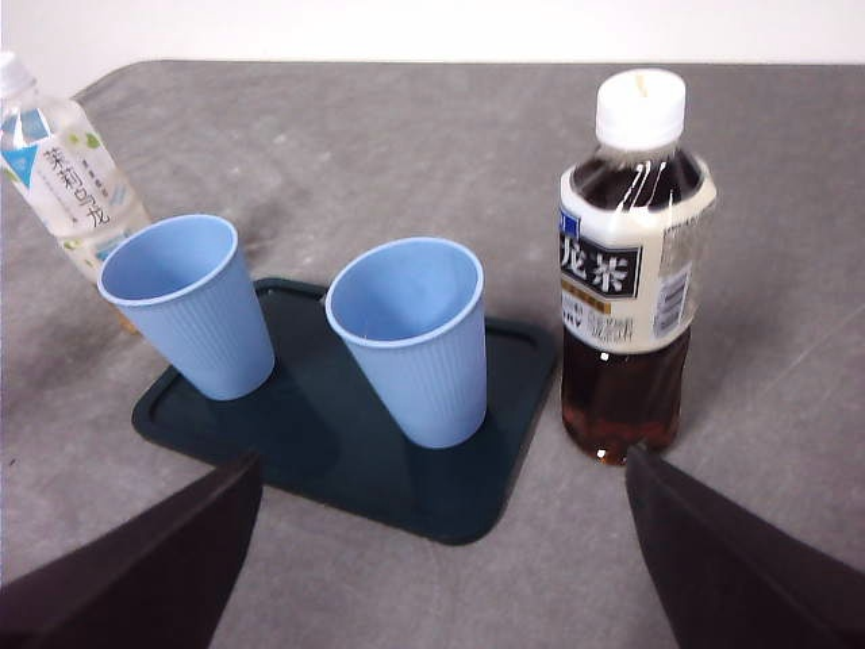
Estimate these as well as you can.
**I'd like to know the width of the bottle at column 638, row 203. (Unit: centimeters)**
To grasp the bottle at column 638, row 203, the gripper must open about 5.5 centimeters.

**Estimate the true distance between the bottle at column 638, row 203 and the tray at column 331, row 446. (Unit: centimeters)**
The tray at column 331, row 446 lies at a distance from the bottle at column 638, row 203 of about 24.2 centimeters.

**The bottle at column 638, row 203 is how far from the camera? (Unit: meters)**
The range from the camera to the bottle at column 638, row 203 is 0.223 meters.

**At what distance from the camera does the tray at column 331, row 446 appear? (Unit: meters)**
Measured from the camera, the tray at column 331, row 446 is 0.379 meters away.

